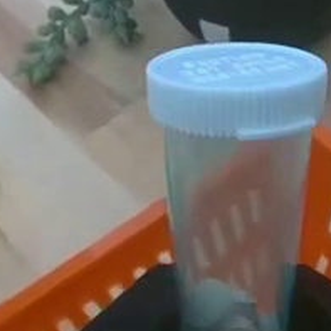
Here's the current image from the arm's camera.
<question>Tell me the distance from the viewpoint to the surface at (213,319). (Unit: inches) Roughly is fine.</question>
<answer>4 inches</answer>
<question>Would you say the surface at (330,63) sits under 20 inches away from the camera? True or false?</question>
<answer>True</answer>
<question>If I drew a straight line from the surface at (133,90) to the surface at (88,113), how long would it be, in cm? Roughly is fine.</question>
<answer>2 centimetres</answer>
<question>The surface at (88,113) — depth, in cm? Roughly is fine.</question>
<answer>23 centimetres</answer>
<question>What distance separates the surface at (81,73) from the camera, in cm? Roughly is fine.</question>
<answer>25 centimetres</answer>
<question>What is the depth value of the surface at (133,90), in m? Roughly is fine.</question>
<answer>0.24 metres</answer>
